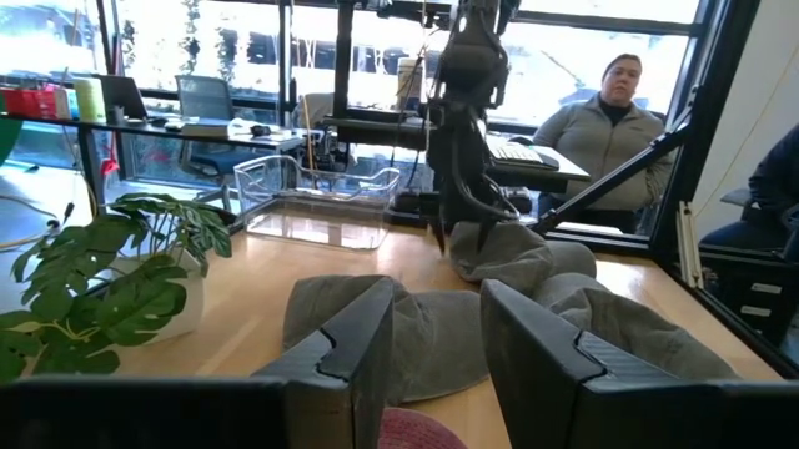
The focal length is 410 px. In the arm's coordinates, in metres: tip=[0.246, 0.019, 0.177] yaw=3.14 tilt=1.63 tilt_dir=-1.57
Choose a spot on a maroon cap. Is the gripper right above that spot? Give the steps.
Maroon cap: at (418, 429)
Where the gripper would land: below the image
Error right in the image ≈ 0.016 m
Error up in the image ≈ 0.113 m
Image right, in the arm's axes = (cos(yaw), sin(yaw)) = (cos(3.14), sin(3.14)) = (-1.000, 0.002)
Image up, in the arm's axes = (-sin(yaw), cos(yaw)) = (-0.002, -1.000)
Move = error right * image right + error up * image up = 0.016 * (-1.000, 0.002) + 0.113 * (-0.002, -1.000) = (-0.016, -0.113) m
Target = tip + move = (0.246, 0.019) + (-0.016, -0.113) = (0.230, -0.094) m
Distance to move = sqrt((-0.016)^2 + (-0.113)^2) = 0.114 m
Lined up (within 0.02 m)? 0.114 >= 0.02, so no
